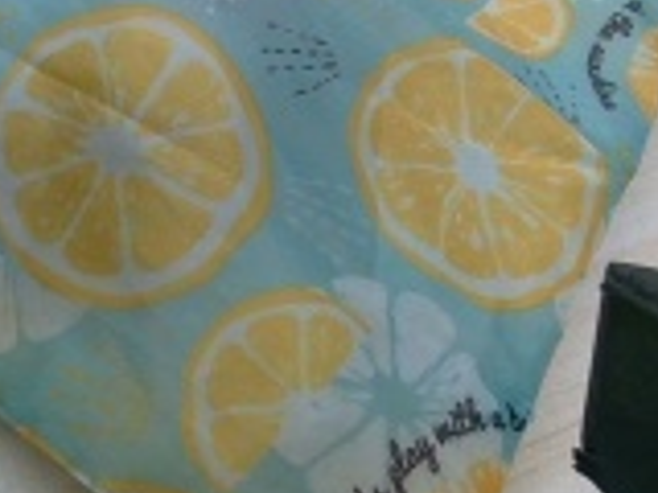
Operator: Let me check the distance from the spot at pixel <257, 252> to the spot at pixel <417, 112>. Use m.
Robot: About 0.045 metres, straight-line.
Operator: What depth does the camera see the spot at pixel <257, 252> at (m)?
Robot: Looks like 0.156 metres.
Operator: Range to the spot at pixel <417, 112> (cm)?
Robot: 17.7 centimetres from the camera.
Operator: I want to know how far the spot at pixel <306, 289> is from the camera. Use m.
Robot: It's 0.155 metres away.
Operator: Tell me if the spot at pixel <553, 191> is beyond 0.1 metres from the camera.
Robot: yes
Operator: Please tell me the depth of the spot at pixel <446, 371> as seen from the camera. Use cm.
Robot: Somewhere near 15.7 centimetres.
